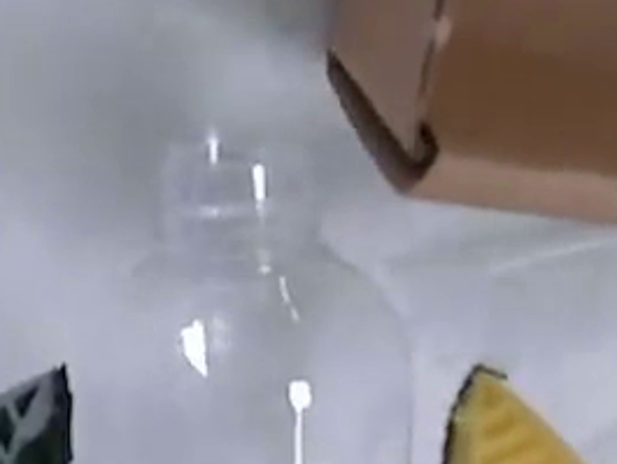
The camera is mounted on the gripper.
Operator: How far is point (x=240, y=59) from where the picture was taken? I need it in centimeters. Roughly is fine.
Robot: About 14 centimeters from the camera.
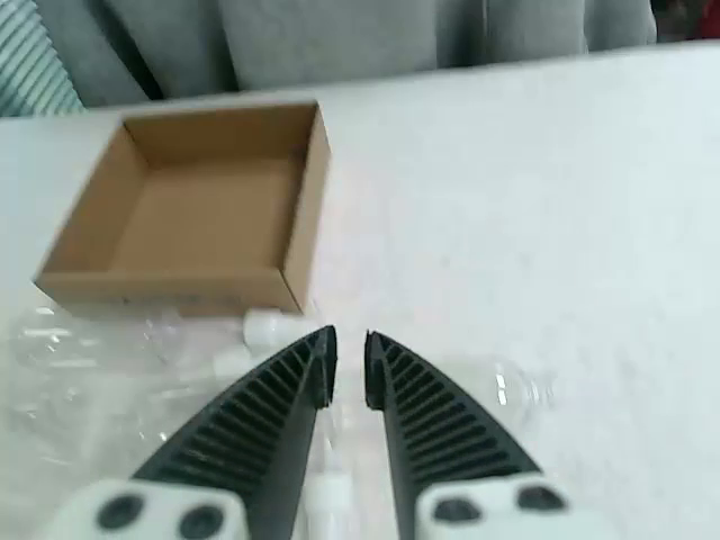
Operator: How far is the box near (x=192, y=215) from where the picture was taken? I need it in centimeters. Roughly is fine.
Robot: About 42 centimeters from the camera.
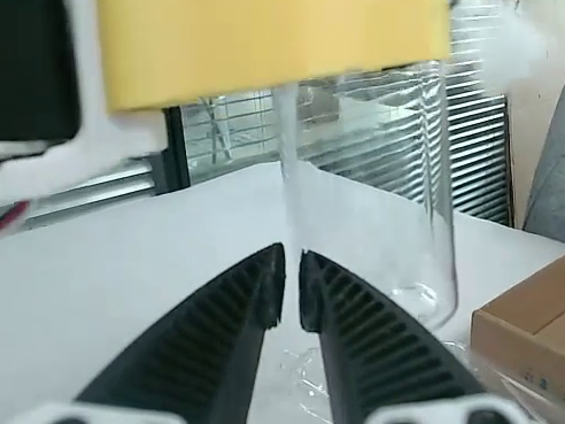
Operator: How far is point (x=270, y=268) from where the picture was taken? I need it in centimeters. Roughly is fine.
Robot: About 13 centimeters from the camera.
